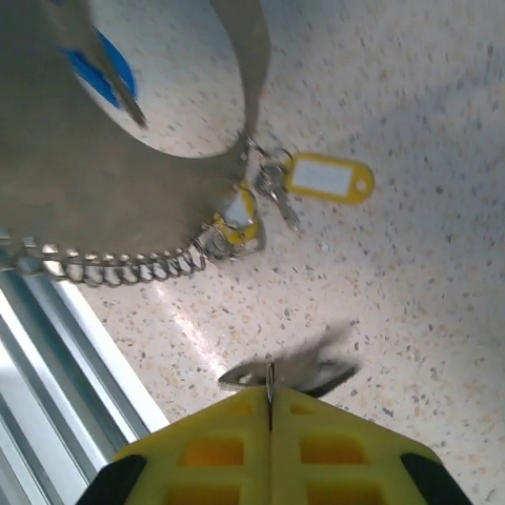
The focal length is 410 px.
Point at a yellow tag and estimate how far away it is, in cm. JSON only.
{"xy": [325, 178], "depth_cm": 21.7}
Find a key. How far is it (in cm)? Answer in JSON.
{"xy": [269, 181], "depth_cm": 22.5}
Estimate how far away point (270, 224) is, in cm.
22.2
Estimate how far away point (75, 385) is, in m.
0.25
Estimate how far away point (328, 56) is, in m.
0.22
